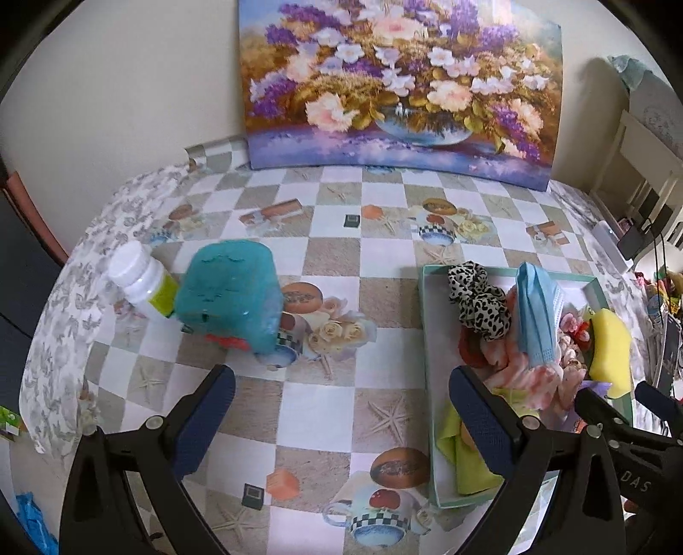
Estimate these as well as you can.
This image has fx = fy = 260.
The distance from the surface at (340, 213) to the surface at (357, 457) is 30 cm.
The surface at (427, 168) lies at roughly 41 cm from the camera.
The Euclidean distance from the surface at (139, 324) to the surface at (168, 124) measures 49 cm.
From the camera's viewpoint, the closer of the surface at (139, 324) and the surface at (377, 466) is the surface at (377, 466).
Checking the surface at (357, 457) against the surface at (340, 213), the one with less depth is the surface at (357, 457).
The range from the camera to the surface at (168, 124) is 42 cm.
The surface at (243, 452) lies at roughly 20 cm from the camera.
